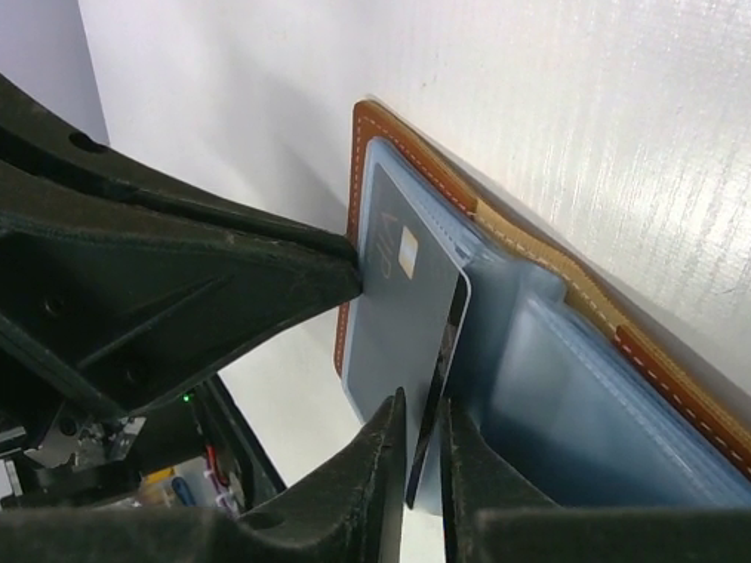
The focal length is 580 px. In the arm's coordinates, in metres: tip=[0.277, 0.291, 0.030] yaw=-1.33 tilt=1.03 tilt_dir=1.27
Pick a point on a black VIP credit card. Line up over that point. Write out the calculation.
Black VIP credit card: pixel (405, 325)
Where the gripper would land: (423, 409)
Offset right in the image: about -0.012 m
Offset up in the image: about 0.018 m
Image right, in the arm's axes = (cos(yaw), sin(yaw)) = (cos(-1.33), sin(-1.33)) = (0.238, -0.971)
Image up, in the arm's axes = (-sin(yaw), cos(yaw)) = (0.971, 0.238)
Move = offset right * image right + offset up * image up = -0.012 * (0.238, -0.971) + 0.018 * (0.971, 0.238) = (0.015, 0.016) m
Goal = tip + move = (0.277, 0.291) + (0.015, 0.016) = (0.292, 0.307) m
Length of the move = sqrt(0.015^2 + 0.016^2) = 0.022 m
Already lined up (within 0.02 m)? 0.022 >= 0.02, so no
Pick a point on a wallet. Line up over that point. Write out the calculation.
Wallet: pixel (566, 387)
Where the gripper would land: (423, 409)
Offset right in the image: about 0.045 m
Offset up in the image: about 0.026 m
Image right, in the arm's axes = (cos(yaw), sin(yaw)) = (cos(-1.33), sin(-1.33)) = (0.238, -0.971)
Image up, in the arm's axes = (-sin(yaw), cos(yaw)) = (0.971, 0.238)
Move = offset right * image right + offset up * image up = 0.045 * (0.238, -0.971) + 0.026 * (0.971, 0.238) = (0.036, -0.038) m
Goal = tip + move = (0.277, 0.291) + (0.036, -0.038) = (0.313, 0.253) m
Length of the move = sqrt(0.036^2 + (-0.038)^2) = 0.052 m
Already lined up (within 0.02 m)? 0.052 >= 0.02, so no
